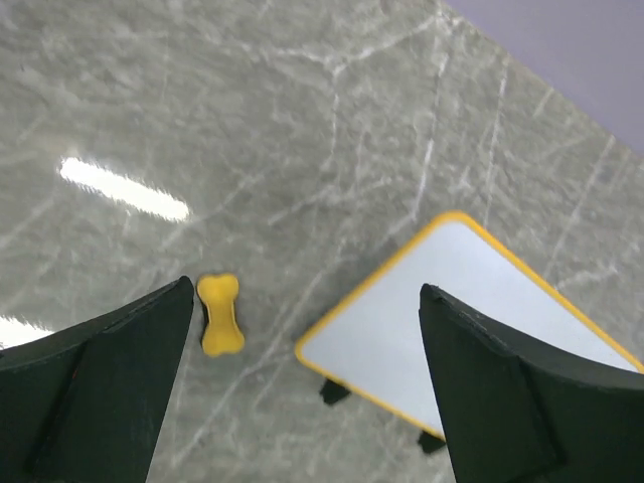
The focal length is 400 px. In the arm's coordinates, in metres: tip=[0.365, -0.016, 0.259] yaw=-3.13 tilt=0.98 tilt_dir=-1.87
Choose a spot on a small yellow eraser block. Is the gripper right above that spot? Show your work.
Small yellow eraser block: pixel (217, 291)
Going straight down, the gripper lands at: (208, 270)
Error right in the picture ≈ 0.007 m
Error up in the picture ≈ -0.018 m
Picture right, in the arm's axes = (cos(yaw), sin(yaw)) = (cos(-3.13), sin(-3.13)) = (-1.000, -0.012)
Picture up, in the arm's axes = (-sin(yaw), cos(yaw)) = (0.012, -1.000)
Move = error right × picture right + error up × picture up = 0.007 × (-1.000, -0.012) + (-0.018) × (0.012, -1.000) = (-0.007, 0.018) m
New position = tip + move = (0.365, -0.016) + (-0.007, 0.018) = (0.358, 0.002) m
Length of the move = √((-0.007)² + 0.018²) = 0.019 m
Lined up (within 0.02 m)? 0.019 < 0.02, so yes
